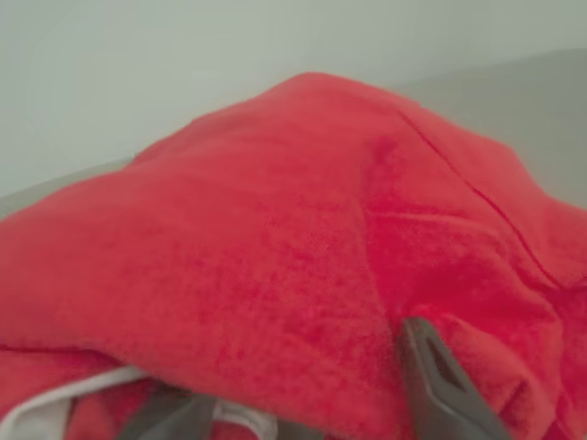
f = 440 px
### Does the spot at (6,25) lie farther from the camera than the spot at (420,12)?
no

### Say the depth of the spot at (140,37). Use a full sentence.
The scene depth at the spot at (140,37) is 441 mm.

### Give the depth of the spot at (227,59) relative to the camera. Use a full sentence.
The distance from the camera to the spot at (227,59) is 496 mm.

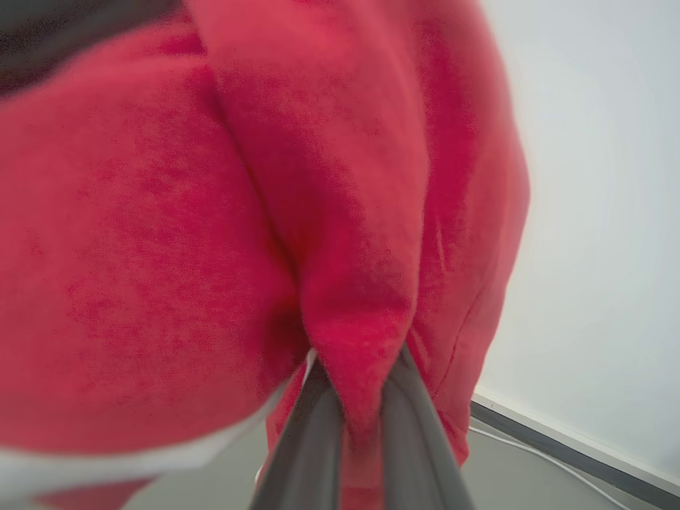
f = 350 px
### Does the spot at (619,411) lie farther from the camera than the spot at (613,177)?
yes

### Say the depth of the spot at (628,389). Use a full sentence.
The scene depth at the spot at (628,389) is 466 mm.

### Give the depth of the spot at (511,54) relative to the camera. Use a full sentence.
The distance from the camera to the spot at (511,54) is 431 mm.

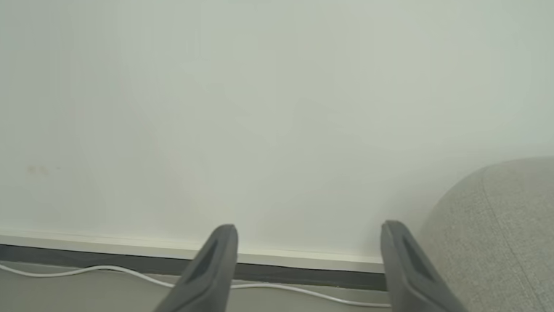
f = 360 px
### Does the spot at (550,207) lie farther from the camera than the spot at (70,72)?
no

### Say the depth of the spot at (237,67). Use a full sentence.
The scene depth at the spot at (237,67) is 459 mm.

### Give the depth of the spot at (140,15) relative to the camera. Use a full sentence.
The distance from the camera to the spot at (140,15) is 448 mm.

